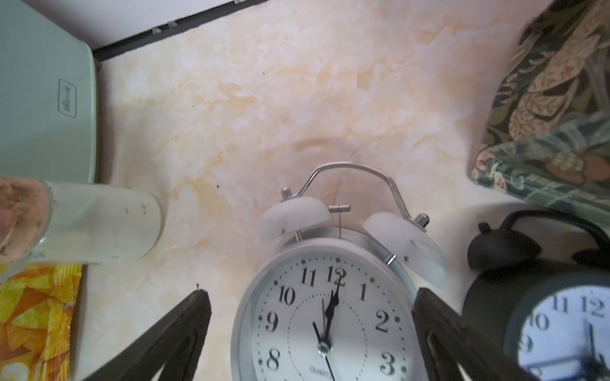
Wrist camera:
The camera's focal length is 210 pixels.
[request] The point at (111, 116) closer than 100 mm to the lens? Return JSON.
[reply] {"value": false}
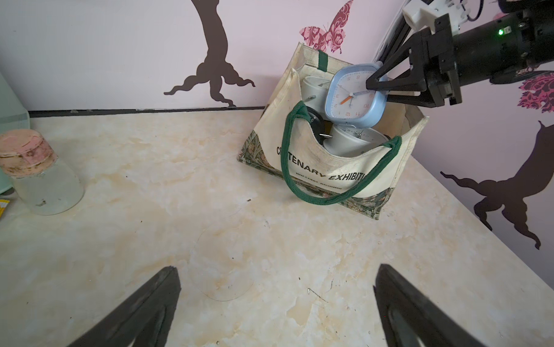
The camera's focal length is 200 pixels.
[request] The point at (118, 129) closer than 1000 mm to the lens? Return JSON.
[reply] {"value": true}
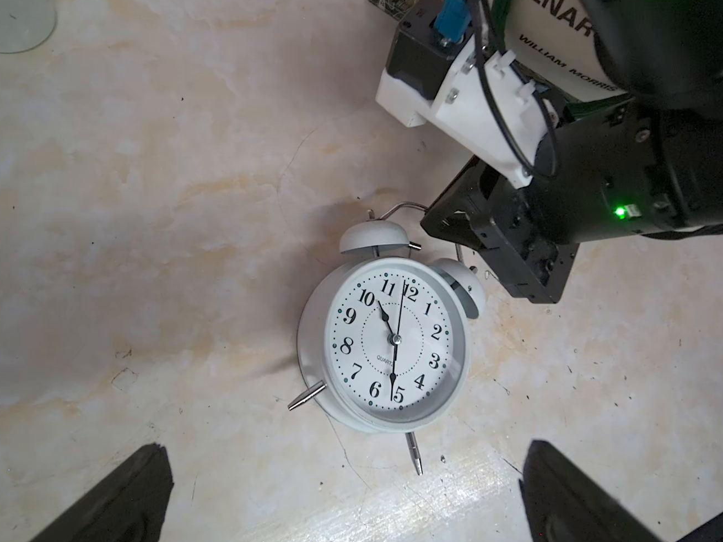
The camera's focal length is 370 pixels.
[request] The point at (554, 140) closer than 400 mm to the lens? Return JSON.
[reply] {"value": true}
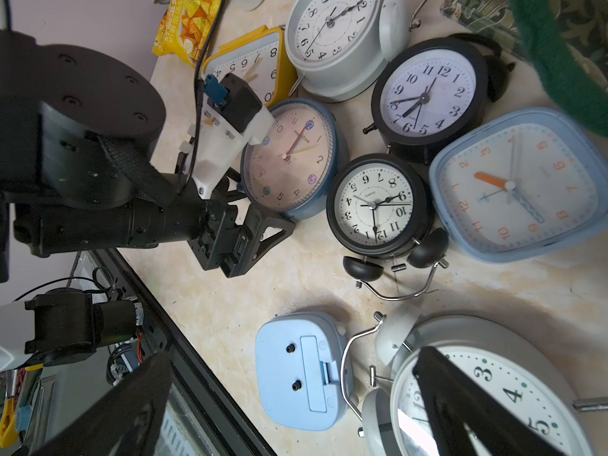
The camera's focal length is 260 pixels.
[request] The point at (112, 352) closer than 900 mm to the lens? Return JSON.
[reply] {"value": true}
